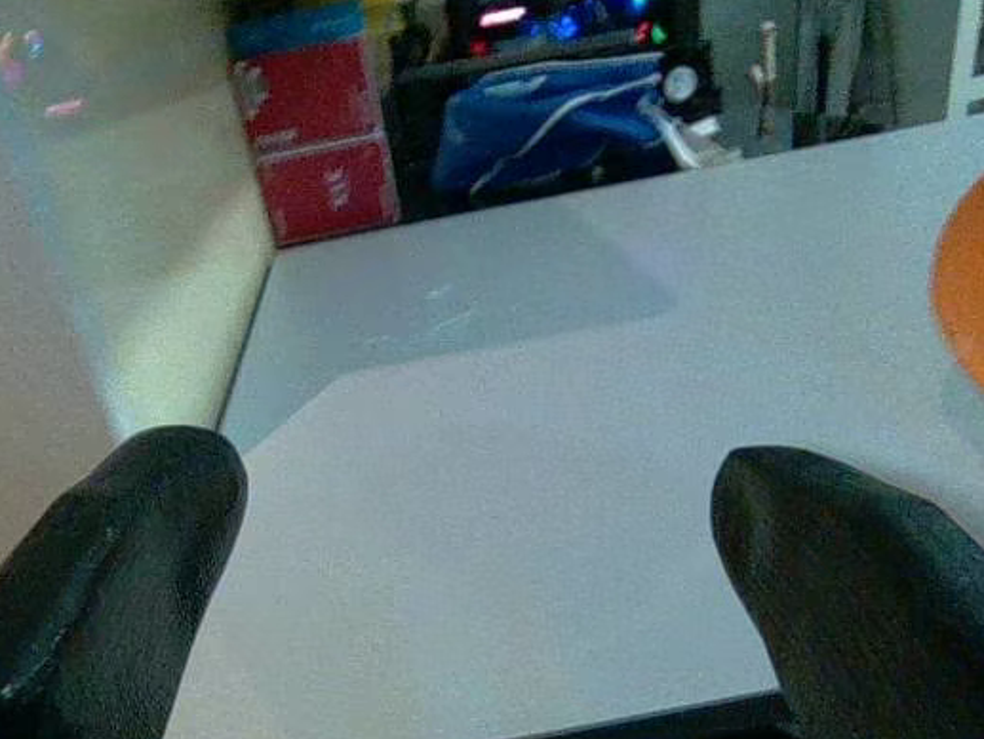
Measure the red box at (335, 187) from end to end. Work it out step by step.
Actual size ≈ 13.0 cm
Endpoints: (267, 202), (392, 176)
Size in the image = √((392 − 267)² + (202 − 176)²) = 128 px
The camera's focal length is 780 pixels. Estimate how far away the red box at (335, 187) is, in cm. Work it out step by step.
Distance from the camera = focal length × actual size / size in the image = 780 × 13.0 / 128 = 79.2 cm
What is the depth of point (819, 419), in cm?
36.1
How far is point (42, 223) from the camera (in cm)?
28.6
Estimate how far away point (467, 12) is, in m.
1.14
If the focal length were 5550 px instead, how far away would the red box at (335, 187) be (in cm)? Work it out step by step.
Distance from the camera = focal length × actual size / size in the image = 5550 × 13.0 / 128 = 563.7 cm
